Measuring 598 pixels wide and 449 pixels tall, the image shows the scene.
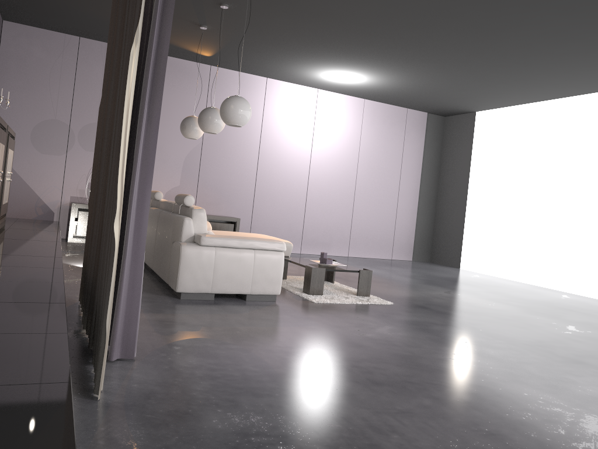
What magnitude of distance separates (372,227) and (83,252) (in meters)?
5.44

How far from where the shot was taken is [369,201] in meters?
9.92

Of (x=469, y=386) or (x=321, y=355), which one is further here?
(x=321, y=355)

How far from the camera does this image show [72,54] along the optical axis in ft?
25.0

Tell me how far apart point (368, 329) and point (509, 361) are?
99 centimetres

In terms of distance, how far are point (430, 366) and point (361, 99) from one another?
7.28 m

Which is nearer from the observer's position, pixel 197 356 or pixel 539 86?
pixel 197 356

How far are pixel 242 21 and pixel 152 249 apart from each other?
2940 mm

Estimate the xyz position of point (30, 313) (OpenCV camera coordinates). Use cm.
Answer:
(-112, 48, 216)

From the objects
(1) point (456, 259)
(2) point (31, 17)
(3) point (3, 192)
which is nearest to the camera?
(3) point (3, 192)

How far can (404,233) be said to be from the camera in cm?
1029

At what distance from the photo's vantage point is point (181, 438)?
1839 millimetres

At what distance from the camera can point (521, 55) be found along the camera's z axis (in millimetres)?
6401

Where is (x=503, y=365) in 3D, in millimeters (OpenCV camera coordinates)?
(1294, 1052, 3278)

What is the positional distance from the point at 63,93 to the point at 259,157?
319 centimetres

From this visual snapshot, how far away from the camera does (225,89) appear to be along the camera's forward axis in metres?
8.64

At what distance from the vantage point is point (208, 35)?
273 inches

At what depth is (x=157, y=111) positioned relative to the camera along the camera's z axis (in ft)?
8.41

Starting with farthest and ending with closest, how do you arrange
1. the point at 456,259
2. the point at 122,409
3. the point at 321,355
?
the point at 456,259, the point at 321,355, the point at 122,409

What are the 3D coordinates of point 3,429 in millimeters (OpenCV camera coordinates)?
(-660, 514, 1154)

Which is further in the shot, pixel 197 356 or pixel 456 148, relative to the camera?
pixel 456 148

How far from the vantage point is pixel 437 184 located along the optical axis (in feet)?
34.9

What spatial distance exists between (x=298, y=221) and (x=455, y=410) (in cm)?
695
